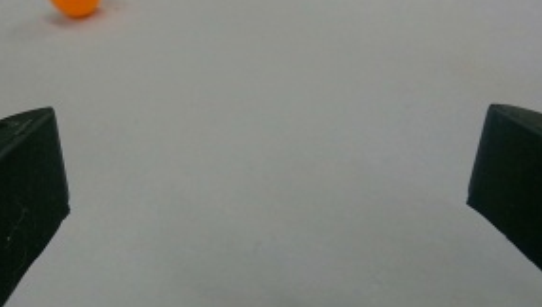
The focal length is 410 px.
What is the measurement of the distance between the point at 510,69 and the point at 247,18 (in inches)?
6.94

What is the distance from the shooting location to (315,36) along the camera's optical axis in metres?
0.28

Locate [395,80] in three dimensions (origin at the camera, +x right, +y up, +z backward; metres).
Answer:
(0.071, 0.043, -0.243)

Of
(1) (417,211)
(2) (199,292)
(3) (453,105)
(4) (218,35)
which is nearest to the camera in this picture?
(2) (199,292)

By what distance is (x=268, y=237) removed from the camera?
0.537 feet

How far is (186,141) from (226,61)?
78 millimetres

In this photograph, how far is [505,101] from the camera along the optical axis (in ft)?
0.75

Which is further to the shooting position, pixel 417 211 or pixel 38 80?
pixel 38 80

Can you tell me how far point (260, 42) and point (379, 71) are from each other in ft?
0.27

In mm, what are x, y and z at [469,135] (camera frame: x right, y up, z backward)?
(96, 9, -208)

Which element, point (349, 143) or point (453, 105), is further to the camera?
point (453, 105)

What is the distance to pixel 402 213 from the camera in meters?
0.17

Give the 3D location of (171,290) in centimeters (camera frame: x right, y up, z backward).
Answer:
(-3.6, -4.9, -14.7)

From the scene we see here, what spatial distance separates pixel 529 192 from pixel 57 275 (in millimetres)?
150

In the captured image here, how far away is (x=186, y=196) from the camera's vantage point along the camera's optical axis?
17.9cm

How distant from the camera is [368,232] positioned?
0.17 meters

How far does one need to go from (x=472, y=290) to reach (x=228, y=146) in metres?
0.12

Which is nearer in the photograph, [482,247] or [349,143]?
[482,247]

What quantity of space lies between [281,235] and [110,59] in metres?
0.17

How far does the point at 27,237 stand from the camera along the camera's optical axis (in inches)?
2.80

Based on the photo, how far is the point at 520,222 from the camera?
0.266ft

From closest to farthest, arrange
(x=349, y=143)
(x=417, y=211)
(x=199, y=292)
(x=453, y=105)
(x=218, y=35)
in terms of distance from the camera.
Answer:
(x=199, y=292) → (x=417, y=211) → (x=349, y=143) → (x=453, y=105) → (x=218, y=35)

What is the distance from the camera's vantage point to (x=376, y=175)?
18.8 cm
